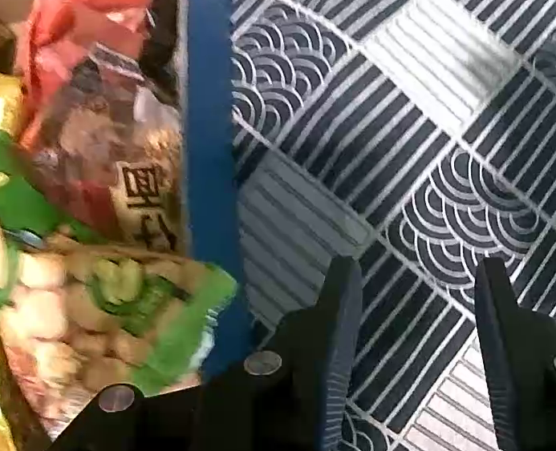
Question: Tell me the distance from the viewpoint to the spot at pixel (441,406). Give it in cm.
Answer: 22.4 centimeters

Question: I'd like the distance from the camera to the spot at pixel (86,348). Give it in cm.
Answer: 12.6 centimeters

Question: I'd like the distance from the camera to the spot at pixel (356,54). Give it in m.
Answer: 0.252 meters

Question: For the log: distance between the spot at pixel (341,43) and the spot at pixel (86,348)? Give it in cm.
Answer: 20.3 centimeters

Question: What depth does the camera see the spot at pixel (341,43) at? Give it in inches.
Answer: 10.0 inches

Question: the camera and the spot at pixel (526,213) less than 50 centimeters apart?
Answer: yes

